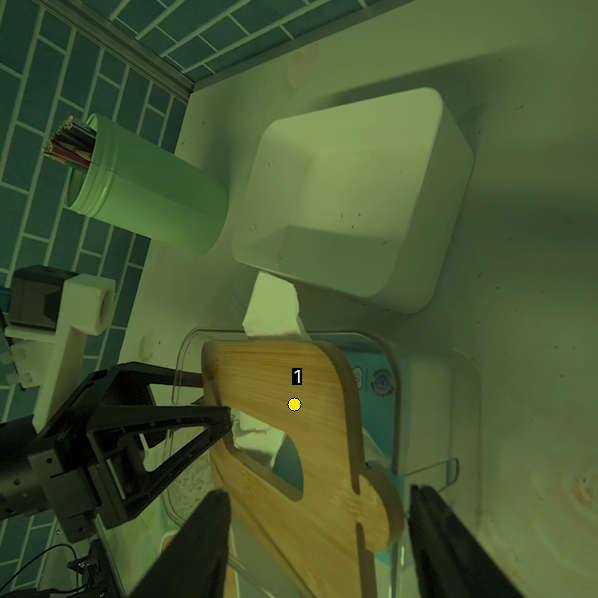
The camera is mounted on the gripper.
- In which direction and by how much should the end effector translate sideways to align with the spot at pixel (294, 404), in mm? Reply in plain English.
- Roughly 8 mm left.
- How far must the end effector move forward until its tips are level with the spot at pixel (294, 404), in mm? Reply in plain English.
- Approx. 56 mm.
